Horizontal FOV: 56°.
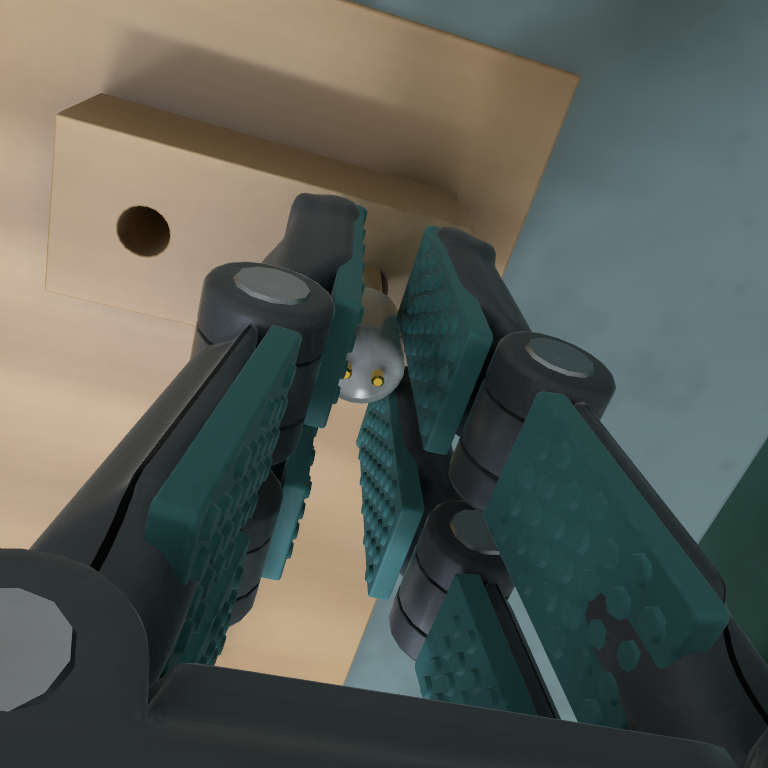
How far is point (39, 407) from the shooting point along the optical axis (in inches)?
8.39

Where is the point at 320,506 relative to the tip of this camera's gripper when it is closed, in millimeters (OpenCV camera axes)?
(-17, 42, 106)

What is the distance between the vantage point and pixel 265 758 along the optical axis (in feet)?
0.11

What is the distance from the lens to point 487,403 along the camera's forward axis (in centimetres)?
9.2

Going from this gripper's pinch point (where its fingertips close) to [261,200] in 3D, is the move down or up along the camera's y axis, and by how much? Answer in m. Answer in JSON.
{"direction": "up", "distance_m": 0.038}

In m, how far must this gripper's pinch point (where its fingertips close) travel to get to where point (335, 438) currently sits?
0.10

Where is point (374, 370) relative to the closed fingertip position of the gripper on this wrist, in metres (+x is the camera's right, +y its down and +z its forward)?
(0.002, -0.001, 0.001)

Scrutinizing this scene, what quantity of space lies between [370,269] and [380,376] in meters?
0.04

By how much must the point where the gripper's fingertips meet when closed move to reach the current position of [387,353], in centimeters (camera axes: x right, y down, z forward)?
(0.5, -0.4, 0.0)

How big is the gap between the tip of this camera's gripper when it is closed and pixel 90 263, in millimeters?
74

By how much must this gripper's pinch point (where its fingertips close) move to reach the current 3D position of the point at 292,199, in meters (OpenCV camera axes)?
(-0.016, -0.038, 0.026)

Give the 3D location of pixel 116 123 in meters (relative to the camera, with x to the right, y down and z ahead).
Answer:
(-0.056, -0.055, 0.151)

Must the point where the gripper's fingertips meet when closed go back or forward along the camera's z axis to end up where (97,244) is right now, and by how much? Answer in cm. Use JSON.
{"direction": "forward", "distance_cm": 3.0}

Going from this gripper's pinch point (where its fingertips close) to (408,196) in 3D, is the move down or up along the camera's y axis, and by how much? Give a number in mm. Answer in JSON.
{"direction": "up", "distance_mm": 42}

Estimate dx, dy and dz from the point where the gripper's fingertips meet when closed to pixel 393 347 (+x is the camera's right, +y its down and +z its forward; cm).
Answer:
(0.6, -0.5, 0.0)

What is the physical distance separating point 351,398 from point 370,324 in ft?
0.05

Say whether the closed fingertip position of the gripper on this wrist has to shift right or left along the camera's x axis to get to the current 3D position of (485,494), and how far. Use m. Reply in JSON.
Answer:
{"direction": "right", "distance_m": 0.017}

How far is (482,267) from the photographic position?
0.385ft

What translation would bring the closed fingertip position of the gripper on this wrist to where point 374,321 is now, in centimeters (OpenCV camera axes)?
(0.2, -1.0, 0.2)
